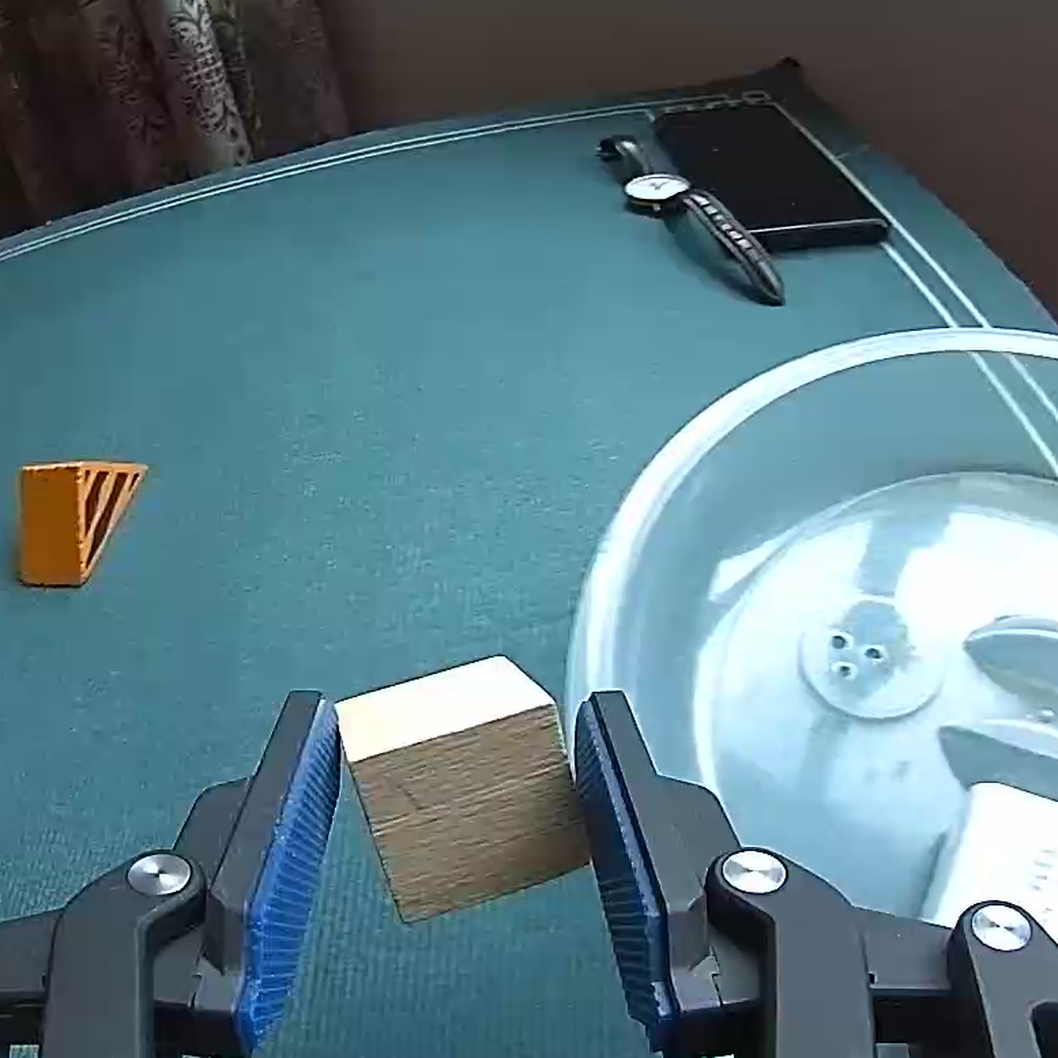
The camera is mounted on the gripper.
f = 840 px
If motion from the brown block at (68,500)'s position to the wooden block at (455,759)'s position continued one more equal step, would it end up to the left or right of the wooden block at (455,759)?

right

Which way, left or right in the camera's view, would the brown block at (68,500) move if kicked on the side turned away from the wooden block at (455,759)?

right

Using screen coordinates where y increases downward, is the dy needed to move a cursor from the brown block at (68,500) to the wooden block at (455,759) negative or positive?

positive

